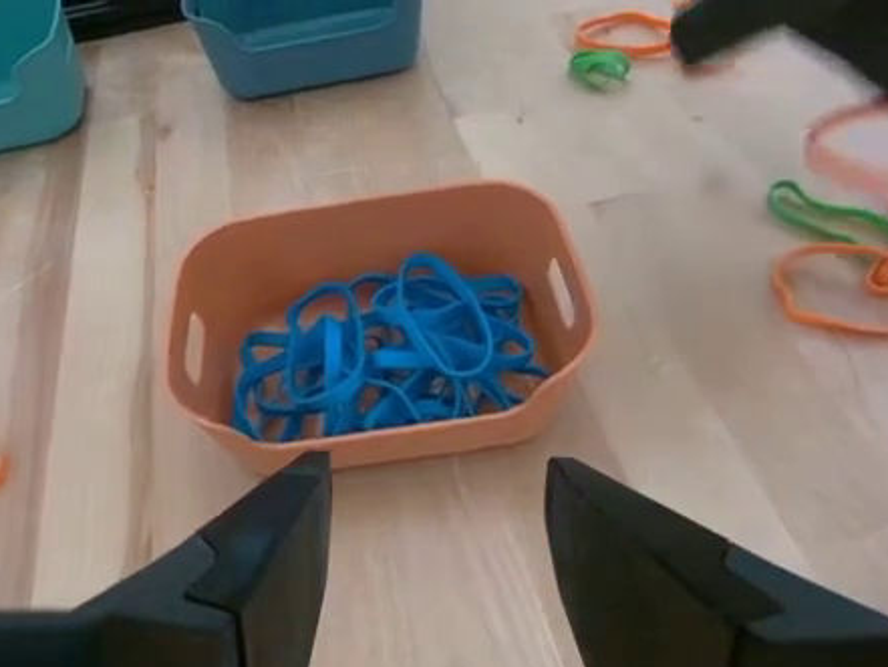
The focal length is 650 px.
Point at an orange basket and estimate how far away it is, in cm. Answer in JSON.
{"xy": [482, 222], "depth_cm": 28.2}
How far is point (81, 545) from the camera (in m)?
0.260
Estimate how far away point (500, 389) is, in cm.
26.0
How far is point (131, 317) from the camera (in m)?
0.332
